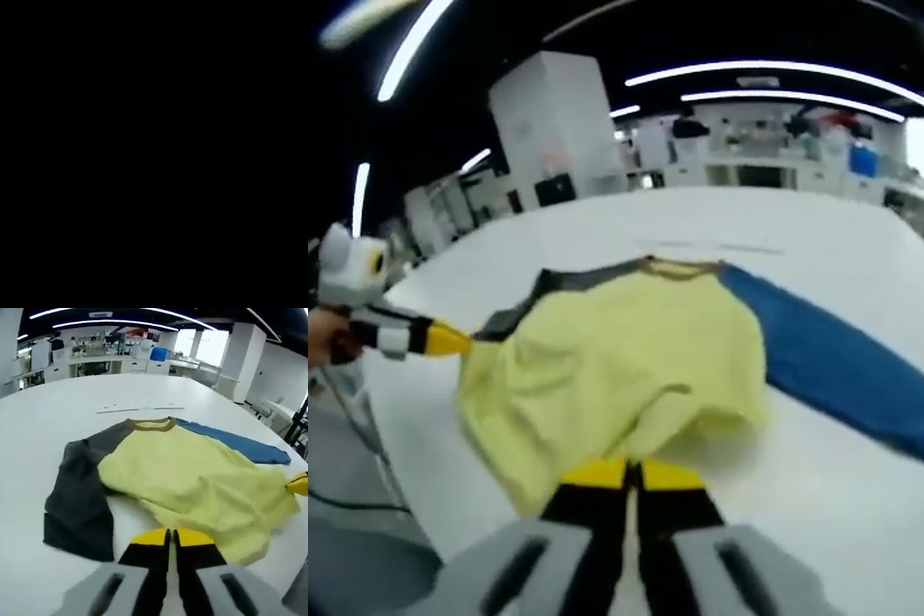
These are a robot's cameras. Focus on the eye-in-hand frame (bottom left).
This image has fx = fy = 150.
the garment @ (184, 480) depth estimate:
25.5 cm.
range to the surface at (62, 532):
15.8 cm.
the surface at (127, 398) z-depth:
52.1 cm.
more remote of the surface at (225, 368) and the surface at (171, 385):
The surface at (225, 368).
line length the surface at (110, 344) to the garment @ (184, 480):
586.7 cm.
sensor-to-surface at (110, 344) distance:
402.2 cm.
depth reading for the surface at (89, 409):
43.0 cm.
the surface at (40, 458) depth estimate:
25.3 cm.
